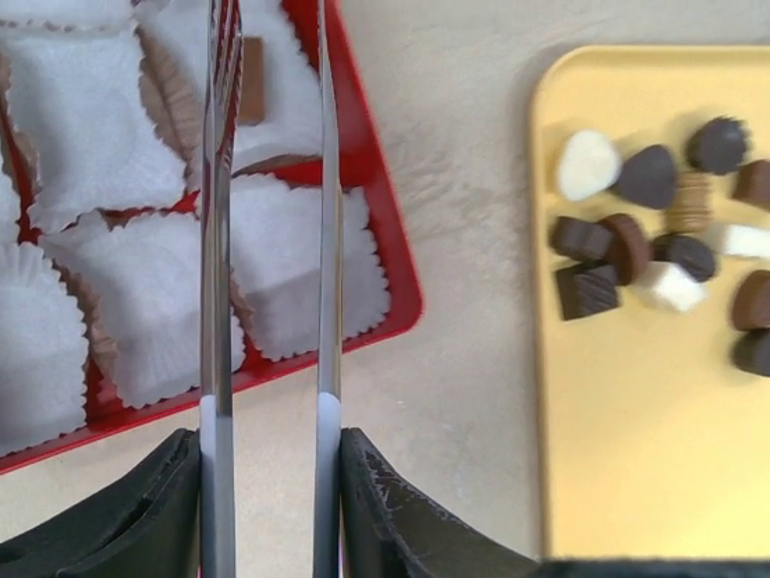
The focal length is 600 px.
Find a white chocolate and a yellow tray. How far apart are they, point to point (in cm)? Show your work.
White chocolate: pixel (666, 286), depth: about 29.1 cm
Yellow tray: pixel (691, 474), depth: about 33.2 cm
Gap in the image plane: about 10.9 cm
Depth gap = 33.2 - 29.1 = 4.1 cm
Total distance = sqrt(gap in the image plane^2 + depth gap^2) = sqrt(10.9^2 + 4.1^2) = 11.6 cm
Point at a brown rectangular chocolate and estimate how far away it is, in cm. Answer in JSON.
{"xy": [252, 107], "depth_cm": 25.9}
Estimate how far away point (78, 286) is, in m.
0.246
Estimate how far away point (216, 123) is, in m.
0.157
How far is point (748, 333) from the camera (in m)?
0.329
